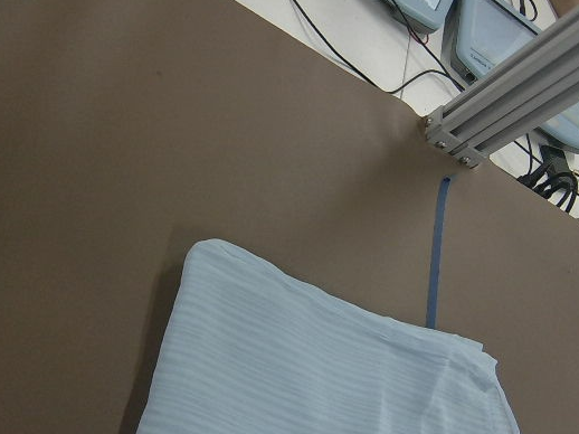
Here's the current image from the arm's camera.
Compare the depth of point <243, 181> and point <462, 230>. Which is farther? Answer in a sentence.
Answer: Looking at point <243, 181> and point <462, 230>, the one further back is point <462, 230>.
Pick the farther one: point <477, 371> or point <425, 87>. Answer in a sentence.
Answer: Of point <477, 371> and point <425, 87>, the more remote from the camera is point <425, 87>.
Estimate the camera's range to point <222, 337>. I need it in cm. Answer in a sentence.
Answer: The camera's distance to point <222, 337> comes out to 33.5 cm.
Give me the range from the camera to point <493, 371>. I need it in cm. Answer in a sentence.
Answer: The depth of point <493, 371> is 44.4 cm.
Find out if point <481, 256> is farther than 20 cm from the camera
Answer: Yes
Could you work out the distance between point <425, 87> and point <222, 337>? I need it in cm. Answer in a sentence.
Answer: The distance of point <425, 87> from point <222, 337> is about 53.4 cm.
